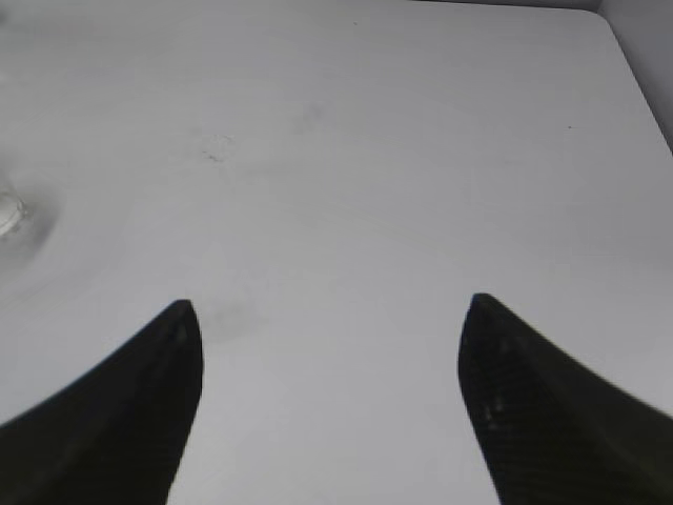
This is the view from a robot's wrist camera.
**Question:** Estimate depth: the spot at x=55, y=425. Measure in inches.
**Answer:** approximately 2.8 in

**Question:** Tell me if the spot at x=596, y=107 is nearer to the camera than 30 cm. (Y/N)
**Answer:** N

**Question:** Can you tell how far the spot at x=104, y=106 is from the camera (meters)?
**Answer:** approximately 0.485 m

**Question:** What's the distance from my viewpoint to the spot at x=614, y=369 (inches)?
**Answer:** approximately 13.3 in

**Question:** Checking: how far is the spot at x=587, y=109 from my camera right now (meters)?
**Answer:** approximately 0.498 m

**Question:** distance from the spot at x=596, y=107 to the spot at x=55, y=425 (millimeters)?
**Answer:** approximately 536 mm

